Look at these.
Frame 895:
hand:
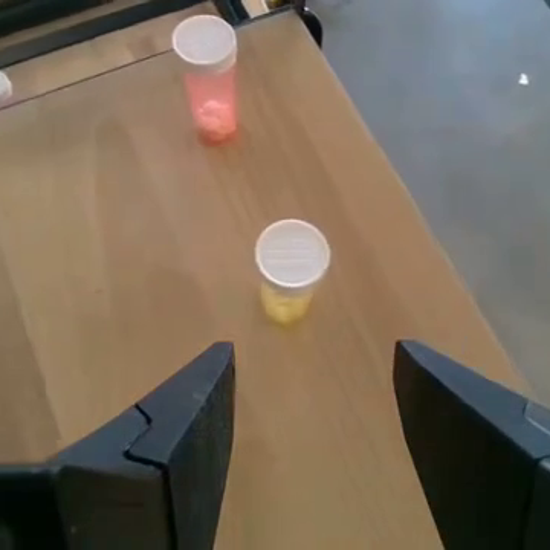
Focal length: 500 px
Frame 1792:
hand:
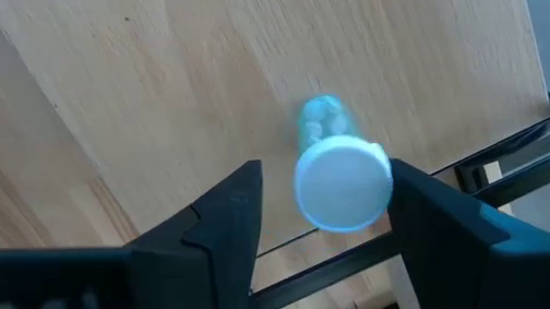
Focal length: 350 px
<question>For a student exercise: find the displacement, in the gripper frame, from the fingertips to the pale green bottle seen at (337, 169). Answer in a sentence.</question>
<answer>The move that takes the tool tip to the pale green bottle seen at (337, 169), in its own frame, is 0.0 cm right, 1.1 cm up and 1.7 cm back.</answer>
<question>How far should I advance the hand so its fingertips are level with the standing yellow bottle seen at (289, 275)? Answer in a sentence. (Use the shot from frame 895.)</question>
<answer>The axial distance from the jaws to the standing yellow bottle seen at (289, 275) is 6.7 cm.</answer>
